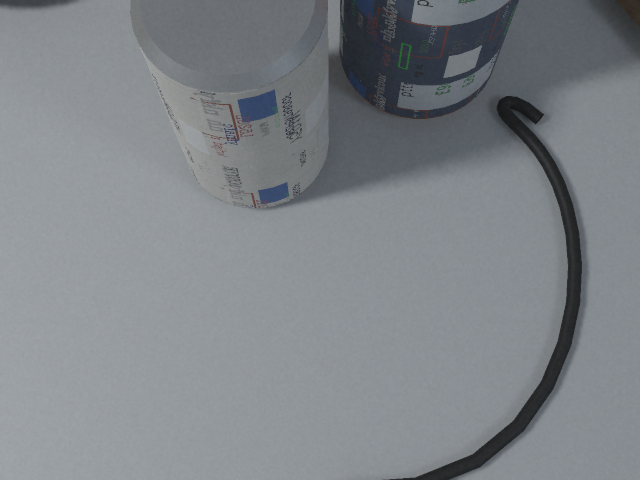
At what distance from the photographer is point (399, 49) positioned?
13.61 inches

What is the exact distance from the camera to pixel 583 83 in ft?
1.34

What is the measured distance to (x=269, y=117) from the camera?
0.997 ft

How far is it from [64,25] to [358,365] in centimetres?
21.7

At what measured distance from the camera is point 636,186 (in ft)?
1.29

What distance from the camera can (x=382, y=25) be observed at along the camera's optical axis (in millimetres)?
336

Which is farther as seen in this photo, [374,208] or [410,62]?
[374,208]

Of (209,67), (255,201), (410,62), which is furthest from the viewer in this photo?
(255,201)

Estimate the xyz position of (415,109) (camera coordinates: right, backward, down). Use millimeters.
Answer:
(43, -392, -59)

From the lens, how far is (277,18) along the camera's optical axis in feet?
0.93

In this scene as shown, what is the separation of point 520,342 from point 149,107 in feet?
0.66

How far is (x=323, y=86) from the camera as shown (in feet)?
1.06

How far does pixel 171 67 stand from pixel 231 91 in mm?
21

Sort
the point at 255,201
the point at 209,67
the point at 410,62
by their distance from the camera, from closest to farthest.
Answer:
1. the point at 209,67
2. the point at 410,62
3. the point at 255,201

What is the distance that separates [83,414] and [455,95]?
21.1 centimetres

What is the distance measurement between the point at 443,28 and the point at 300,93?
2.54 inches

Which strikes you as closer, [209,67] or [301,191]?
[209,67]

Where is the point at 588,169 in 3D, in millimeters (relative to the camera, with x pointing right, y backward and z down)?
(123, -397, -32)

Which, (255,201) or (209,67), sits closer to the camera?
(209,67)

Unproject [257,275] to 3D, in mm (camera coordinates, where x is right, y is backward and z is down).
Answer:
(-28, -384, 16)

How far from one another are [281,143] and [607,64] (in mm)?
179

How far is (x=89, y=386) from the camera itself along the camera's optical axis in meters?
0.37

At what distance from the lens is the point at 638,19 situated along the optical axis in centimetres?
40.5
